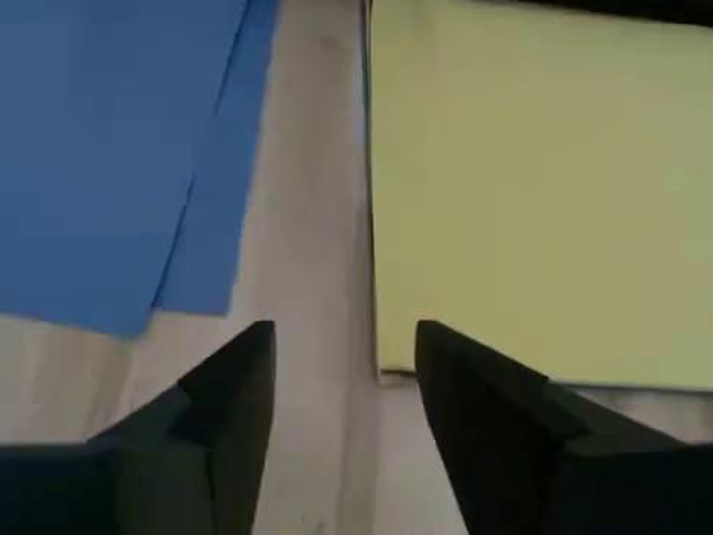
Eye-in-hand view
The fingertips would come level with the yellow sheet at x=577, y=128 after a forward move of 186 mm.
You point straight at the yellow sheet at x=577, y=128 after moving 144 mm to the right and 35 mm up.
